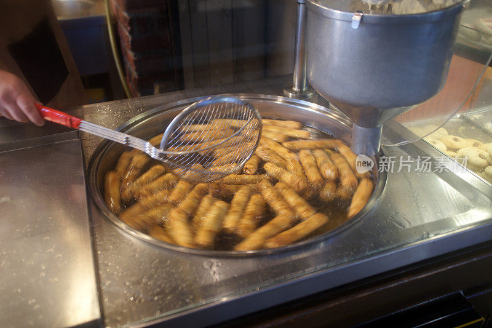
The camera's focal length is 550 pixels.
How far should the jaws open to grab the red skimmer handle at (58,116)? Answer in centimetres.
about 2.4 centimetres
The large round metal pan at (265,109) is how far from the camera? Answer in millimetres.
about 1399 millimetres
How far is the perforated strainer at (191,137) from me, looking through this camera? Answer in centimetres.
about 127.8 centimetres
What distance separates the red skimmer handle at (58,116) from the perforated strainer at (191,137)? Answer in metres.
about 0.301 metres
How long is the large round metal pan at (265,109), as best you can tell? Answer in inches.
about 26.8 inches
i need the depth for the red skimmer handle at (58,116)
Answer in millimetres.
about 1119 millimetres
